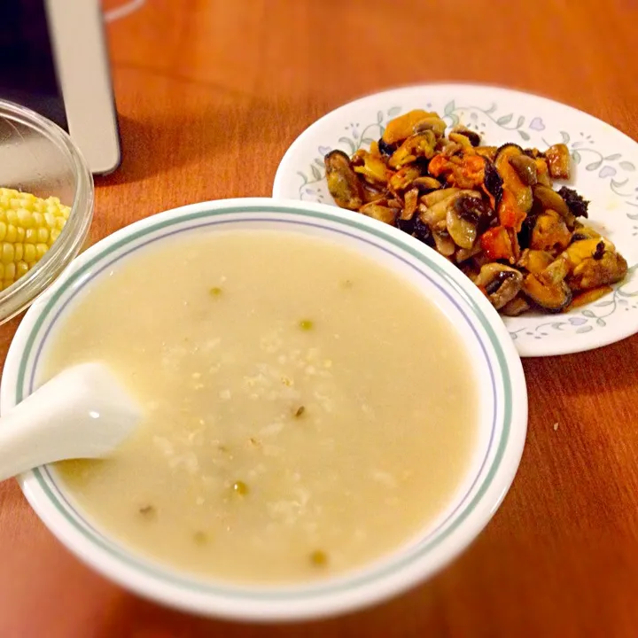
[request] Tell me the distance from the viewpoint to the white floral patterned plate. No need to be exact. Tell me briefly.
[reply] Around 0.48 meters.
